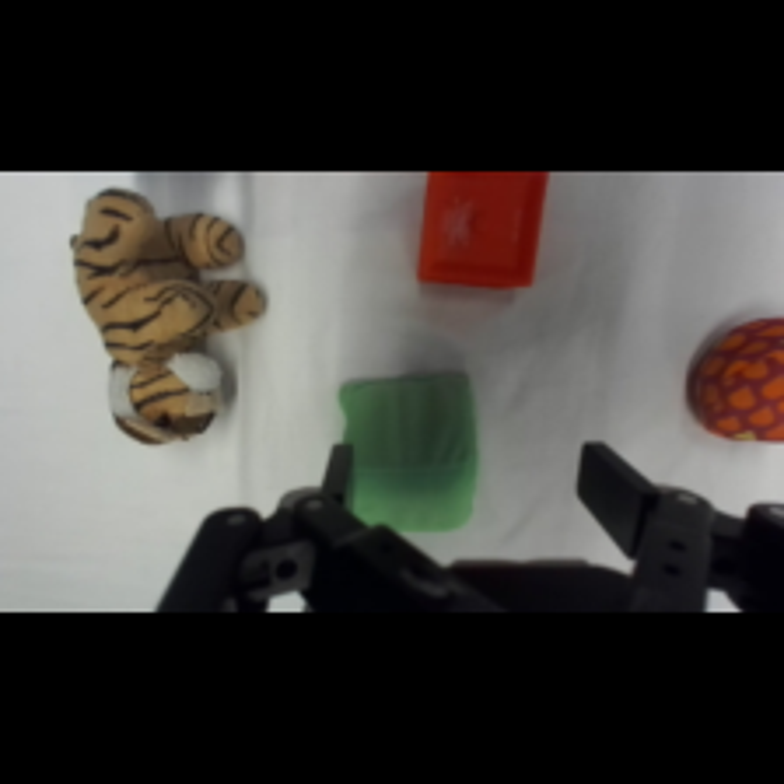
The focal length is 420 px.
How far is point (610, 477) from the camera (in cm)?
13.1
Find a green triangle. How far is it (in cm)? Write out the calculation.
Location: (407, 449)
Opposite edges: (405, 377), (416, 531)
Span in pixels = sqrt((416 - 405)^2 + (531 - 377)^2) = 154 px
Real span ≈ 9.1 cm
Distance = focal length * real span / span in pixels = 420 * 9.1 / 154 = 24.8 cm
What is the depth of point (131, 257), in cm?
20.7
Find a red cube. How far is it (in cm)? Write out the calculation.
Location: (477, 229)
Opposite edges: (425, 221), (537, 232)
Span in pixels = sqrt((537 - 425)^2 + (232 - 221)^2) = 113 px
Real span ≈ 5.3 cm
Distance = focal length * real span / span in pixels = 420 * 5.3 / 113 = 19.7 cm
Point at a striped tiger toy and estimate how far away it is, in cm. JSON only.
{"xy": [159, 313], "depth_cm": 21.1}
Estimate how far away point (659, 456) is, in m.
0.273
